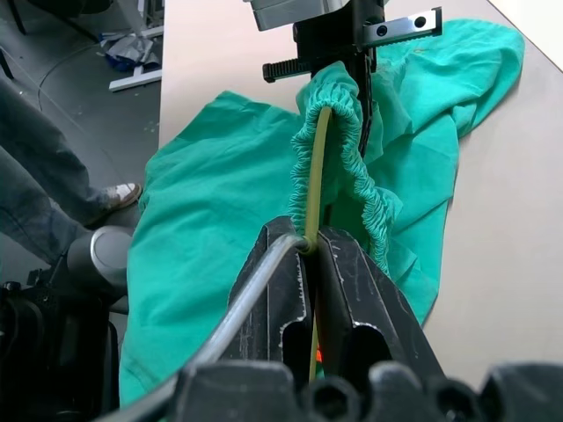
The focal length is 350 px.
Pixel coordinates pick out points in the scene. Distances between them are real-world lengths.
Q1. What's the length of the vector from the point at [244, 211] to the point at [56, 190]?
A1. approx. 1.015 metres

Q2. Is the point at [56, 190] out past 3 metres from the camera?
A2. no

Q3. So how much further back is the point at [418, 203] than the point at [492, 362], then?
A3. approx. 0.056 metres

Q4. Give the depth of the point at [244, 211] relative to the camera.
A4. approx. 0.269 metres

Q5. Give an estimate of the distance between the point at [281, 135] and the point at [418, 203].
A5. approx. 0.124 metres

Q6. Which is farther away in this picture, the point at [427, 88] or the point at [247, 97]?
A6. the point at [247, 97]

